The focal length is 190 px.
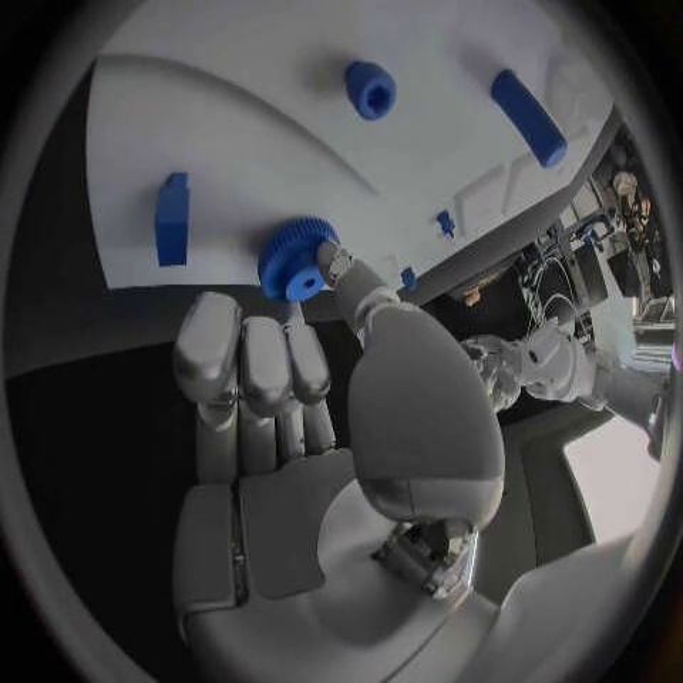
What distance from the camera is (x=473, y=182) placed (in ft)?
0.381

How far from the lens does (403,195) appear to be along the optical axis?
116mm

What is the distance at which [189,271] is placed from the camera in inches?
3.98

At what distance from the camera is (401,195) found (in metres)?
0.116

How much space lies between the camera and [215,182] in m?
0.064

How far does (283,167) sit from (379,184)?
5.8 cm

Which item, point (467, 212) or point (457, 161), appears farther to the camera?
point (467, 212)

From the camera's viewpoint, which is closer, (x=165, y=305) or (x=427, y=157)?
(x=427, y=157)

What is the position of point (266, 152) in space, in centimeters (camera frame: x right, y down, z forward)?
(-2.9, -6.4, 6.3)

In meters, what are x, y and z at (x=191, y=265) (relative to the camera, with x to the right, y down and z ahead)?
(-0.092, -0.039, 0.098)

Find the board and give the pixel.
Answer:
[214,130]

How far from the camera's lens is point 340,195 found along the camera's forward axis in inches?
4.03

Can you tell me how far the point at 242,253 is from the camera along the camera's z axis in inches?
4.47

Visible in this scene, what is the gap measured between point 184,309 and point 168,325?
0.032 m

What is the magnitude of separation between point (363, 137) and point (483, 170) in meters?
0.115

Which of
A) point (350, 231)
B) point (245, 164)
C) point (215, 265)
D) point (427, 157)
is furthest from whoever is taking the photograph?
point (350, 231)

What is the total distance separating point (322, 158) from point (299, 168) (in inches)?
0.45

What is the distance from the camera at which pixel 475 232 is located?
0.211m
